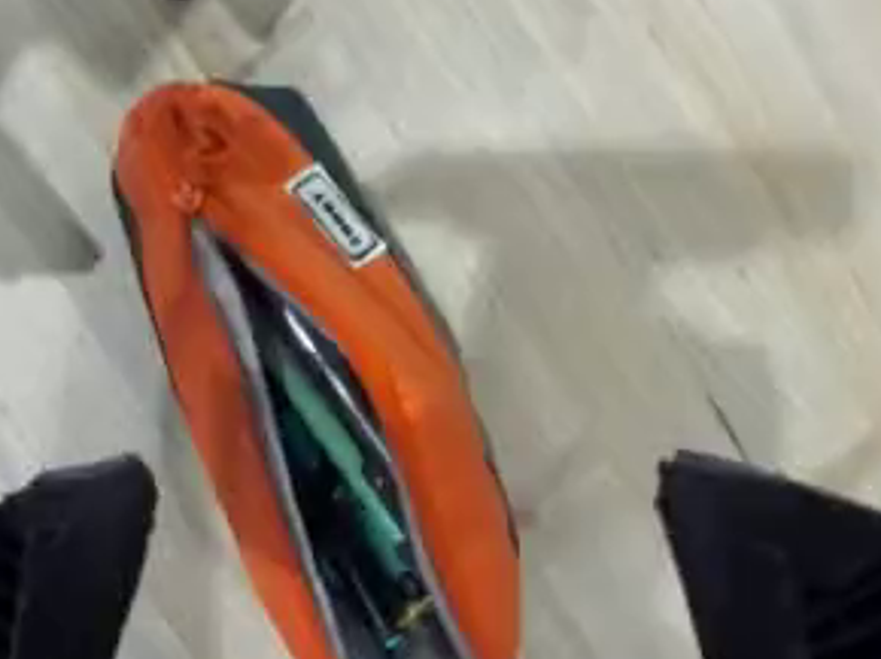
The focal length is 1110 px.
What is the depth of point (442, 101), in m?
0.404
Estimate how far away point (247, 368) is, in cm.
32.9
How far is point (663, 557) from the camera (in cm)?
43.2
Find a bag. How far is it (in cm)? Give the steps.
Pixel: (432, 472)
Edges: (192, 441), (453, 341)
Span in the image = sqrt((453 - 192)^2 + (441 - 341)^2) = 280 px
Real span ≈ 9.1 cm
Distance = focal length * real span / span in the image = 1110 * 9.1 / 280 = 36.1 cm
